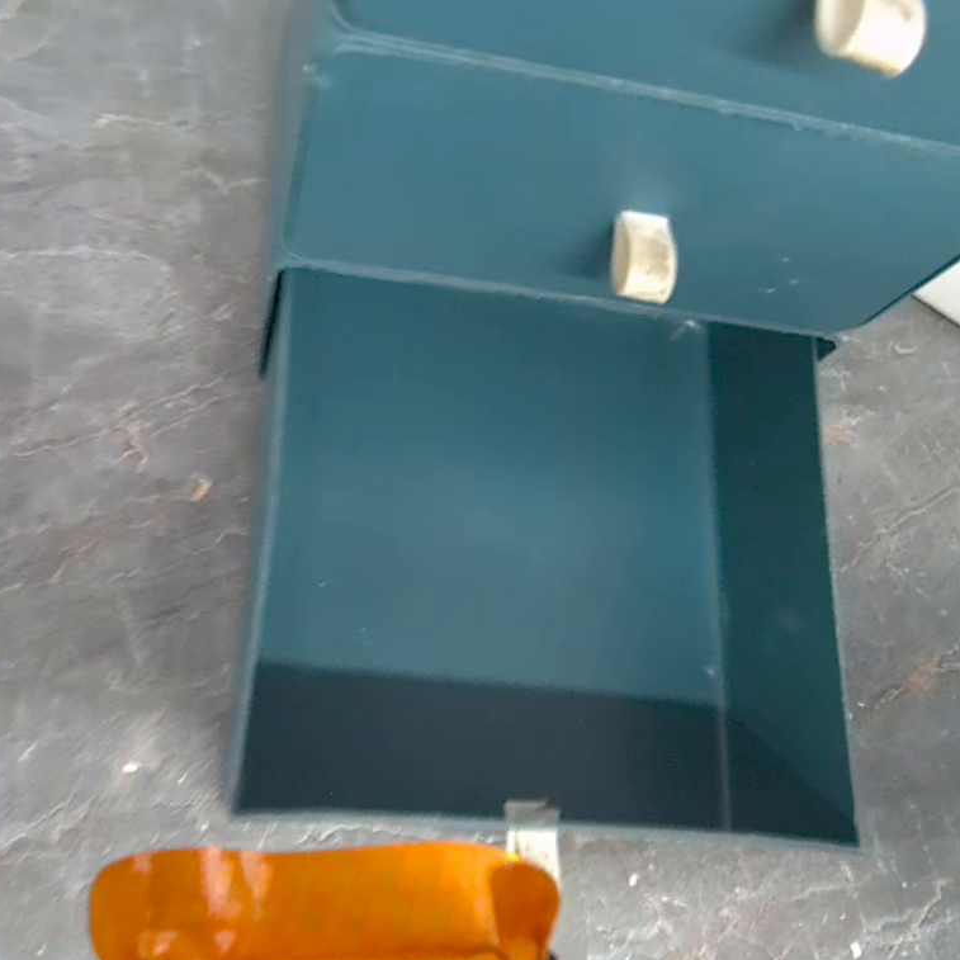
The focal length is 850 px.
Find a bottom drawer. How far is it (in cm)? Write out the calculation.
Position in the image: (543, 585)
Edge pixels: (260, 540), (829, 569)
Apparent size = √((829 - 260)² + (569 - 540)²) = 570 px
Physical size ≈ 19.1 cm
Distance = focal length · physical size / apparent size = 850 · 19.1 / 570 = 28.5 cm
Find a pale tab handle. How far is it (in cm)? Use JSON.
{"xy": [873, 14], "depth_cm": 14.4}
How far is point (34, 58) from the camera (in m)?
0.331
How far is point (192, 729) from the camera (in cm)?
27.7
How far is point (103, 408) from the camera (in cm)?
30.0
